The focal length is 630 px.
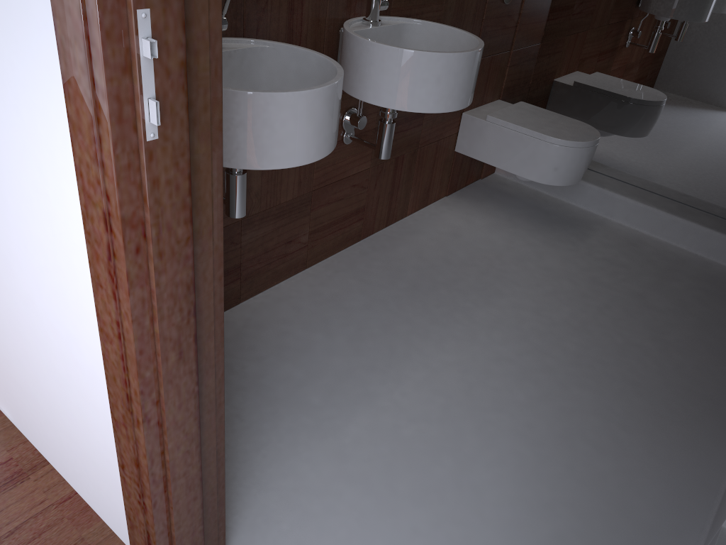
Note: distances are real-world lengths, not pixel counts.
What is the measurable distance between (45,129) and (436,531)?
3.81ft

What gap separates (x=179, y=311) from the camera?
0.85 metres

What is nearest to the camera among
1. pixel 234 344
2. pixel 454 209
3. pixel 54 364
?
pixel 54 364

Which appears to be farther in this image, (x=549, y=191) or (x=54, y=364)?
(x=549, y=191)

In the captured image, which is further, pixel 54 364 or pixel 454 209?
pixel 454 209

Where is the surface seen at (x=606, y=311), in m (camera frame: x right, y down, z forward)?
(0.89, 0.14, 2.31)

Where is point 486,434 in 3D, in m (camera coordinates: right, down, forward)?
(0.34, 0.44, 1.73)

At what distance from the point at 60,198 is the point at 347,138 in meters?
1.33

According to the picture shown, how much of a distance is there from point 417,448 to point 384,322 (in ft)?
1.75

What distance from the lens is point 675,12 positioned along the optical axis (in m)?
2.62

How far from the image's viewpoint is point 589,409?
1.86 meters

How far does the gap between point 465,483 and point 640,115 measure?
2.05m

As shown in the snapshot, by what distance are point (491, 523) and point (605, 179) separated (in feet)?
6.69

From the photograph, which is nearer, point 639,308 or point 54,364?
point 54,364

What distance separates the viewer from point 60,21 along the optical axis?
2.09 feet

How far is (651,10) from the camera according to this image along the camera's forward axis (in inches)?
105

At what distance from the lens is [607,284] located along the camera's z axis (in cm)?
247

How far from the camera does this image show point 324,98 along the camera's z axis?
52.4 inches

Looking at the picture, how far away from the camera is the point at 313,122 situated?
133 cm

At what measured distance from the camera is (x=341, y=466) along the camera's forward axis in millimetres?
1579

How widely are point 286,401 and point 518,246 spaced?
1327 millimetres

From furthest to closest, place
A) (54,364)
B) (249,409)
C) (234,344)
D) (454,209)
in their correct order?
(454,209)
(234,344)
(249,409)
(54,364)

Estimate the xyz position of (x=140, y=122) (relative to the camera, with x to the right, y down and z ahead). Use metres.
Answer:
(-0.24, -0.16, 0.68)
